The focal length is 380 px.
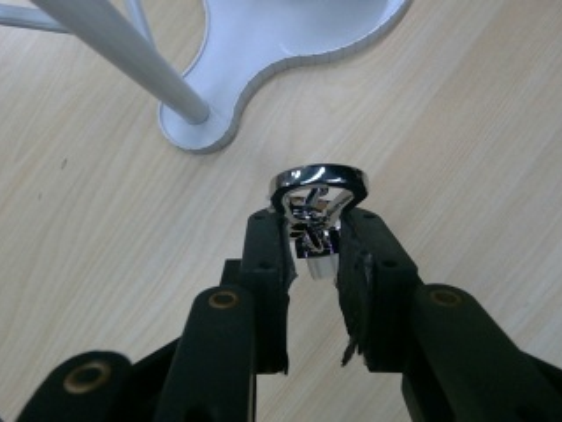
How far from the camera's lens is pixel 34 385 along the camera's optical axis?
296mm

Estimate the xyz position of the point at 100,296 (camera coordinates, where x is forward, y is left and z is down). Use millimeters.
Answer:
(294, 140, 66)

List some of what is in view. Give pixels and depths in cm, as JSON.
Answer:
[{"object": "post", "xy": [127, 57], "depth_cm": 17.5}]

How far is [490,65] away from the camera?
0.267 metres

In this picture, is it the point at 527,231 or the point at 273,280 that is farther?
the point at 527,231

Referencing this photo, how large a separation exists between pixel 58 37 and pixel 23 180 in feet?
0.404

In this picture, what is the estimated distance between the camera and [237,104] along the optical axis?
0.912 feet

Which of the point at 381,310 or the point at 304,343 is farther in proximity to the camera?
the point at 304,343

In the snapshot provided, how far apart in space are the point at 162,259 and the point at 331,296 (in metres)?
0.130

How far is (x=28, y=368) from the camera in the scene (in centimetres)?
29.7

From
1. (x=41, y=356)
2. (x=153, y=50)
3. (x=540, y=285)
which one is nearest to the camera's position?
(x=153, y=50)

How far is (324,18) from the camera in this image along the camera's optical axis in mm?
271

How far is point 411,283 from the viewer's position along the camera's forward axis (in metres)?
0.075

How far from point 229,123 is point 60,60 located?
0.540 ft

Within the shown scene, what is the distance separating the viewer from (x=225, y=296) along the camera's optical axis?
73 millimetres

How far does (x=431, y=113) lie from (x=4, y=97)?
0.346 metres

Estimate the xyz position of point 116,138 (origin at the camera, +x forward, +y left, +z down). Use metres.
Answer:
(0.302, 0.131, -0.058)

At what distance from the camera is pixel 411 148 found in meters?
0.270
